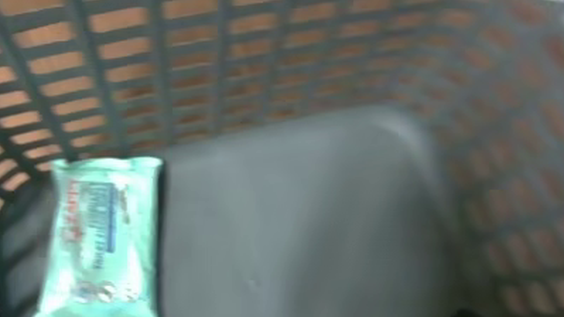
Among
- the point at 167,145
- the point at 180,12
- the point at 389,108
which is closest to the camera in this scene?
the point at 180,12

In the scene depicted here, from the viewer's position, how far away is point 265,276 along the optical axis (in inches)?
13.68

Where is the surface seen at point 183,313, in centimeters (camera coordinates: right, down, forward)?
(-7.3, 11.4, 32.7)

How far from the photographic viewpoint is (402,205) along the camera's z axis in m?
0.388

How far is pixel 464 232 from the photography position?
0.384 metres

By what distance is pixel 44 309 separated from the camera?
28.7cm

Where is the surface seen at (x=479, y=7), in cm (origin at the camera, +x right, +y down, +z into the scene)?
(12.2, -9.4, 30.7)

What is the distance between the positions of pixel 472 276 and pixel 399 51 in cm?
18.2

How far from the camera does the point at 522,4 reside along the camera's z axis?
293mm

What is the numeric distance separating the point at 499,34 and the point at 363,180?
0.142 metres

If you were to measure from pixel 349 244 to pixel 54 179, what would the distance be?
0.234 m

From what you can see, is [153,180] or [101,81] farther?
[153,180]

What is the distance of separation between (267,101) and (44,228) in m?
0.194

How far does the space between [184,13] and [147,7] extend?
2.0cm

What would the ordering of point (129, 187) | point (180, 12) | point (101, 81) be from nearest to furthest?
1. point (180, 12)
2. point (101, 81)
3. point (129, 187)

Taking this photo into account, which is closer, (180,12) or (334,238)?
(180,12)

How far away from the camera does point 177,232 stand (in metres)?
0.345

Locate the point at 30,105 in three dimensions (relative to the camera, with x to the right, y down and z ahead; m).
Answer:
(-0.147, -0.031, 0.251)

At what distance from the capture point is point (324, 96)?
1.203ft

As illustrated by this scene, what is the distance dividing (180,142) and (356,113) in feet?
0.499

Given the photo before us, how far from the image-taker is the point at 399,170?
1.310 ft

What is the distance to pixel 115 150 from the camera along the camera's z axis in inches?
13.15
